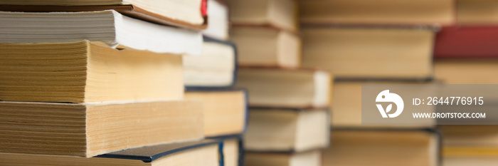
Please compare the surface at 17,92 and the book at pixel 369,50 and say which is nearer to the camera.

The surface at 17,92.

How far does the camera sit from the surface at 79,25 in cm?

58.0 cm.

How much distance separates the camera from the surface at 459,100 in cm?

94.2 cm.

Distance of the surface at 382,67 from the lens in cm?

93.2 cm.

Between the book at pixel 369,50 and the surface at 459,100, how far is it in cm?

11.0 cm.

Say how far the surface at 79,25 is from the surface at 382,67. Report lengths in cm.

43.4 cm.

